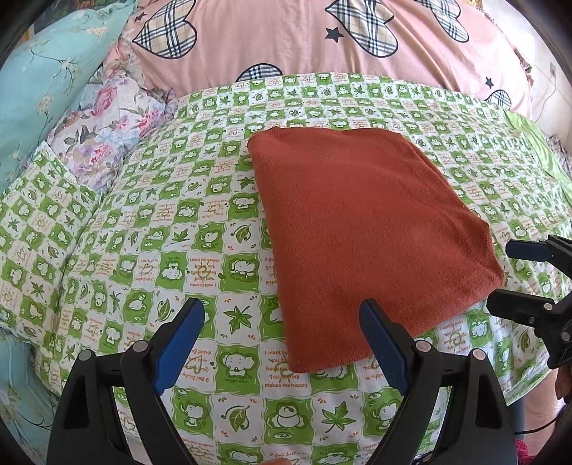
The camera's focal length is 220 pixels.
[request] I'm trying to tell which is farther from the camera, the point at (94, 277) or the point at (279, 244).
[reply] point at (94, 277)
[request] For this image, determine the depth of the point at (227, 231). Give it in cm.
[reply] 25.9
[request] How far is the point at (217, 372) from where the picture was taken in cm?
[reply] 16.3
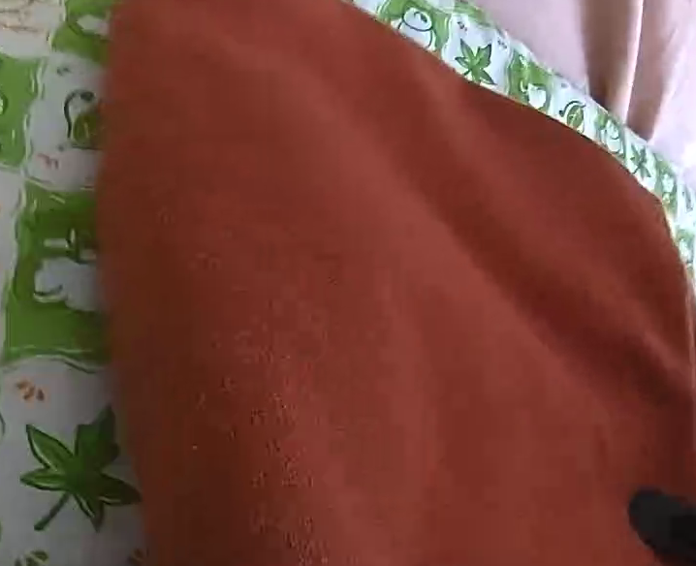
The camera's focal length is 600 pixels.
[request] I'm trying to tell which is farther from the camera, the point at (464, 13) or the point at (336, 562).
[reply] point at (464, 13)
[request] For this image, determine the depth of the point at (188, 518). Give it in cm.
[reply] 8.8
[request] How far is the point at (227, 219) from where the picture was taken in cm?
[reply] 12.0
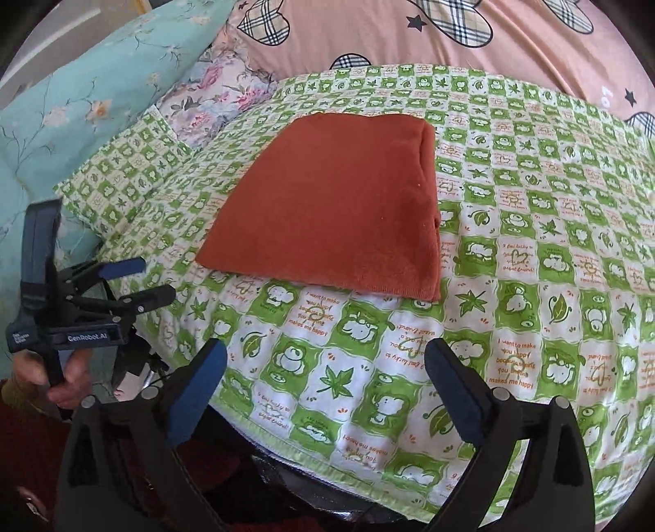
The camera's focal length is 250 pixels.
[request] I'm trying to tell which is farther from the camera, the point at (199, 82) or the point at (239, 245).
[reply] point at (199, 82)
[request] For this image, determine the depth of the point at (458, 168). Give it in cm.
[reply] 28.2
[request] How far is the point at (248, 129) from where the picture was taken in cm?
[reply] 54.1
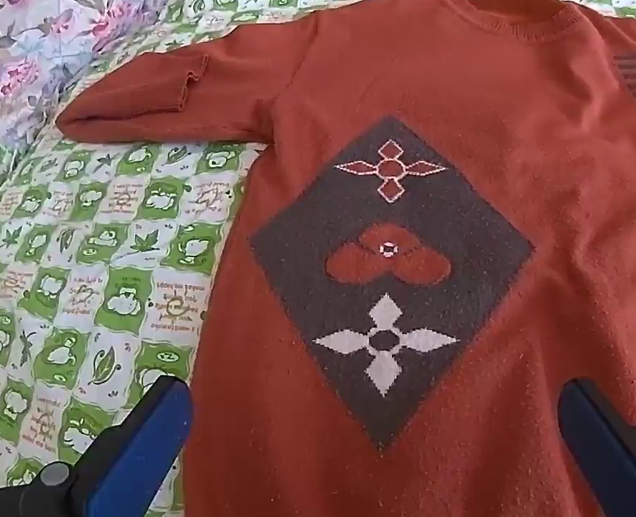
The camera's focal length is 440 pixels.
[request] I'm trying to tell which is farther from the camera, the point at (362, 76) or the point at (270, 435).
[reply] point at (362, 76)
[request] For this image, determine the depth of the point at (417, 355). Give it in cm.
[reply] 21.7
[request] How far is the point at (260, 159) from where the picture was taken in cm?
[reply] 33.3
